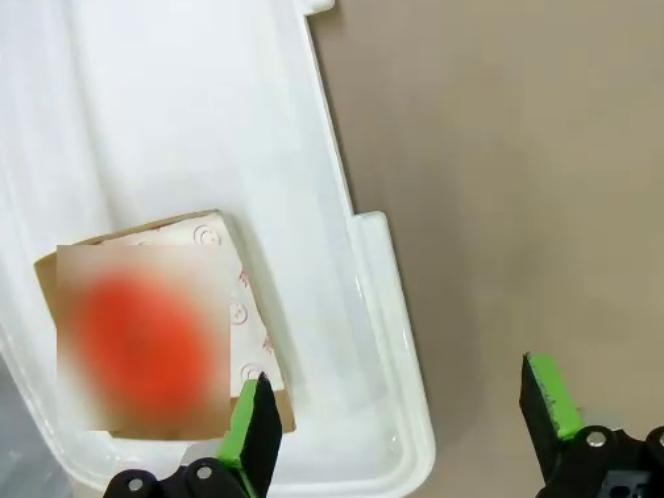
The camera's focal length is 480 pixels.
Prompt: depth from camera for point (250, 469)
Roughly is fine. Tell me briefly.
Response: Estimated at 0.11 m.

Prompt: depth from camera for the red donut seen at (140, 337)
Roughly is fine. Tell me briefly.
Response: Estimated at 0.25 m.

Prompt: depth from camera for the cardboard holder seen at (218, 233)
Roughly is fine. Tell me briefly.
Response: Estimated at 0.24 m.

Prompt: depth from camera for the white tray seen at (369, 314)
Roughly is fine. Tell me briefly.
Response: Estimated at 0.24 m.

